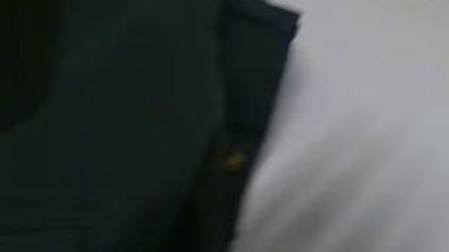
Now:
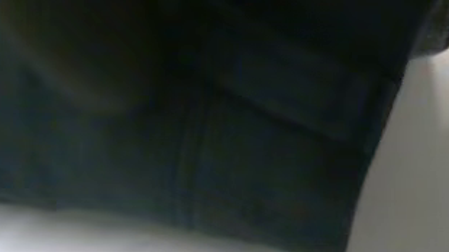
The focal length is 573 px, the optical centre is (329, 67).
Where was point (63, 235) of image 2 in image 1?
out of view
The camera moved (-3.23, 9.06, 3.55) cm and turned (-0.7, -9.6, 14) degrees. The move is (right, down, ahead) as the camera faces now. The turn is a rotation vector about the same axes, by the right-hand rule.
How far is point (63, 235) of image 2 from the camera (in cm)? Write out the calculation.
Match in image 1: out of view, so can't triangulate
Depth ≈ 15.3 cm
